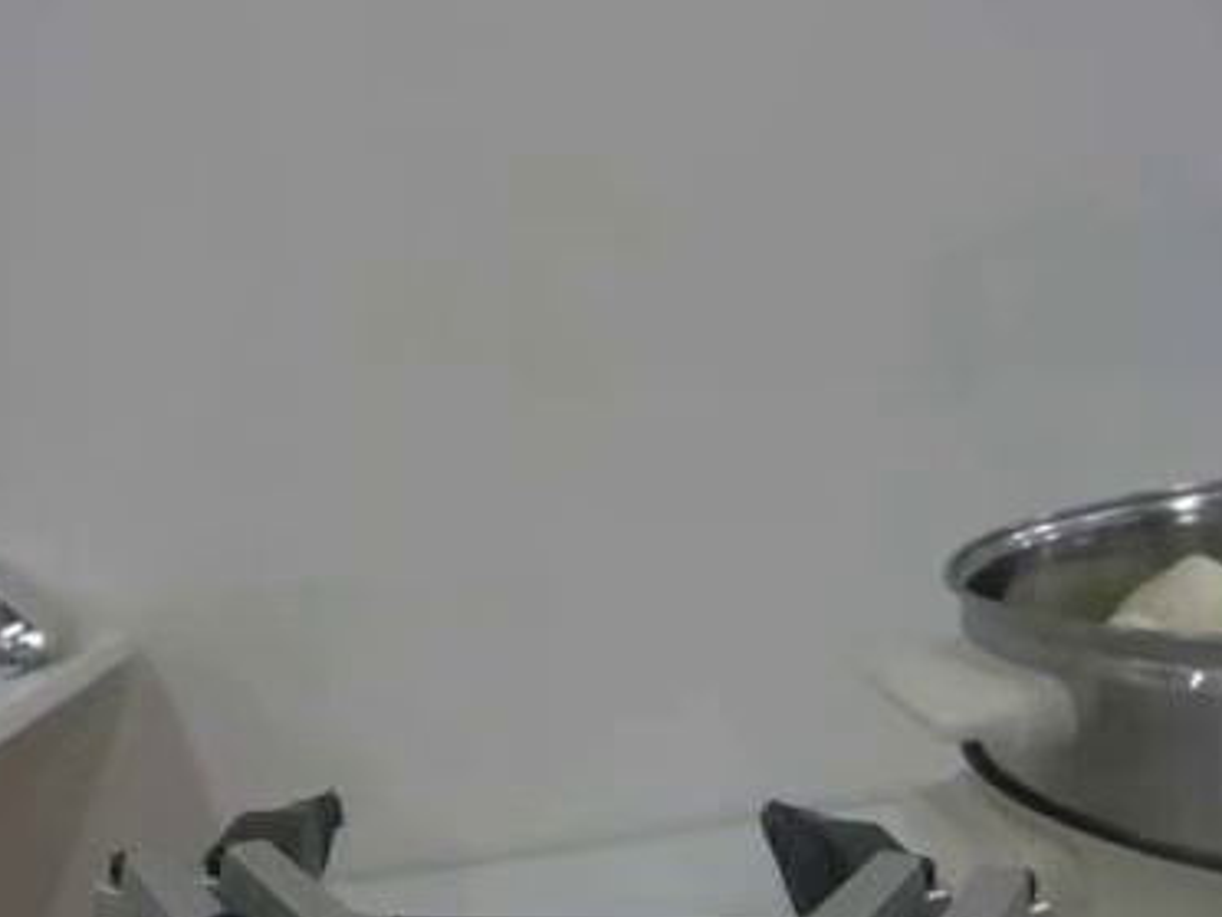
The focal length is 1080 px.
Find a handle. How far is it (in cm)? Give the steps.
Pixel: (987, 701)
Edges: (886, 663), (1072, 737)
Apparent size = √((1072 − 886)² + (737 − 663)²) = 200 px
Physical size ≈ 7.6 cm
Depth = focal length × physical size / apparent size = 1080 × 7.6 / 200 = 41.0 cm
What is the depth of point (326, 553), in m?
0.745
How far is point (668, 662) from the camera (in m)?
0.741
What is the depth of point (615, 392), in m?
0.715
